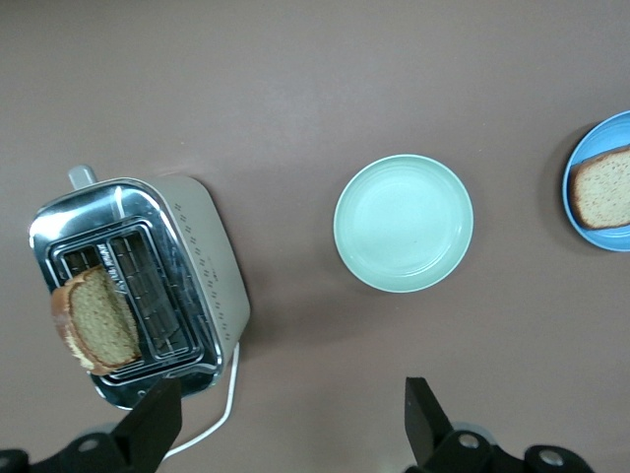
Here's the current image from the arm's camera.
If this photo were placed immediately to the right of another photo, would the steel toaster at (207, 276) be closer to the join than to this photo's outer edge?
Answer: yes
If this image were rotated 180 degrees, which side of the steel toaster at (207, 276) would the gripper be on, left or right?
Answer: left
